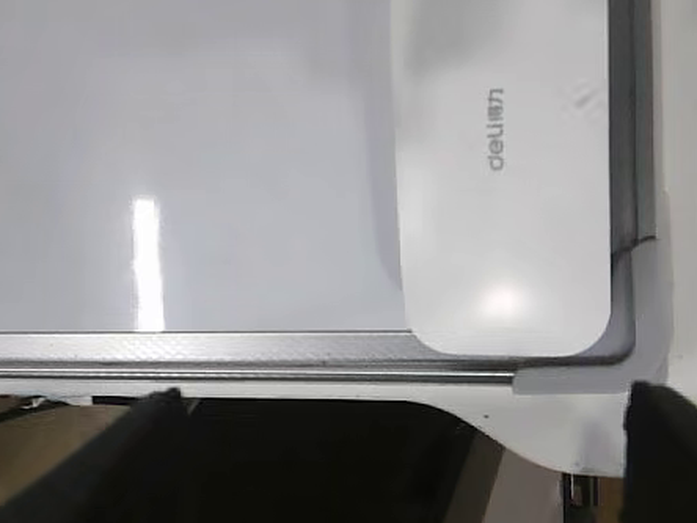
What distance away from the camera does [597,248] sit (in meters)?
0.21

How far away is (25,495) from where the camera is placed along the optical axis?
90mm

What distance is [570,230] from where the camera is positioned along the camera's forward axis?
21.4 cm

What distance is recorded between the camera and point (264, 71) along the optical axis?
0.27 m

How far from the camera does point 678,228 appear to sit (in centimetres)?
24.5

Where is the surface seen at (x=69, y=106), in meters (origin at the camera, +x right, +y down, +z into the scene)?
(-0.102, -0.057, 0.297)

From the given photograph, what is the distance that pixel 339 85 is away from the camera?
0.866 ft

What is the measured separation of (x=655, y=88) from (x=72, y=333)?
0.750 ft

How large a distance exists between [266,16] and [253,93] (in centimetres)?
2.6

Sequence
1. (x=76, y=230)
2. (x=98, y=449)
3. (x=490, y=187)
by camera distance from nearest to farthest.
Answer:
1. (x=98, y=449)
2. (x=490, y=187)
3. (x=76, y=230)

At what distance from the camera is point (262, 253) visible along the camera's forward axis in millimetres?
279

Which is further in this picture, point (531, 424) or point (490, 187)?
point (531, 424)

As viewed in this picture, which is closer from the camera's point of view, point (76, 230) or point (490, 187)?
point (490, 187)

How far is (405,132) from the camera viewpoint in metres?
0.23

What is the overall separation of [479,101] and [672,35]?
7.3 centimetres

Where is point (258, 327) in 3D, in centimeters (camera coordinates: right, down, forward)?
(-3.2, 2.4, 28.2)

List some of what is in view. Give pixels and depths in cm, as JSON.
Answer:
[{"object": "large white dry-erase blackboard", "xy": [189, 117], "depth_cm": 28.3}, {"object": "white rounded oblong plastic eraser", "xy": [501, 140], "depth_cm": 21.6}]

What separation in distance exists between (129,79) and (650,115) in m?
0.18
